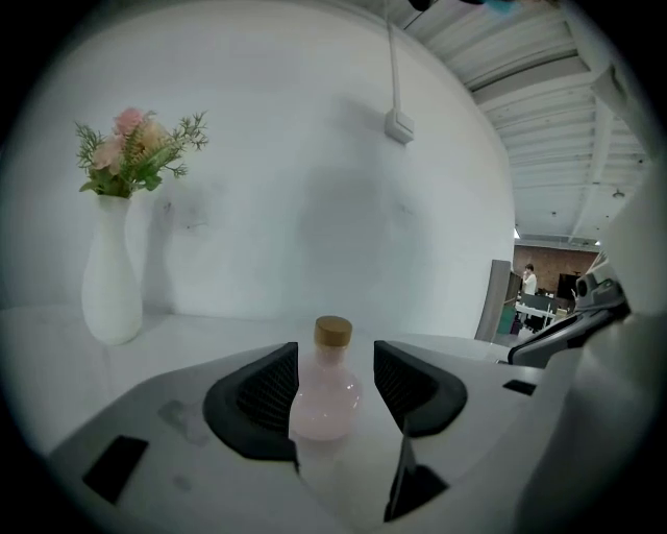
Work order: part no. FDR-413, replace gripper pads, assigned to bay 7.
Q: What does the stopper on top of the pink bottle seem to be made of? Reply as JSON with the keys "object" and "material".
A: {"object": "bottle stopper", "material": "wood or cork"}
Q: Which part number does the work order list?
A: The work order lists part number FDR-413.
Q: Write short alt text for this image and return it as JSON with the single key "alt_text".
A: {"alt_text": "Wrist-camera view of a robot gripper around a pink bottle, with a white vase of flowers to the left and a white wall behind."}
Q: What's farther from the viewpoint: the spot at [326, 391] or the spot at [298, 233]?
A: The spot at [298, 233].
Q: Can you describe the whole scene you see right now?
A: My two dark gripper fingers are on either side of a pinkish, round-bodied bottle on a white surface, with a white vase of flowers standing to the left. Behind them is a plain white wall with a small box mounted on it. On the right, the view opens onto a room with a ribbed white ceiling, a brick wall and a person in a light top in the distance.
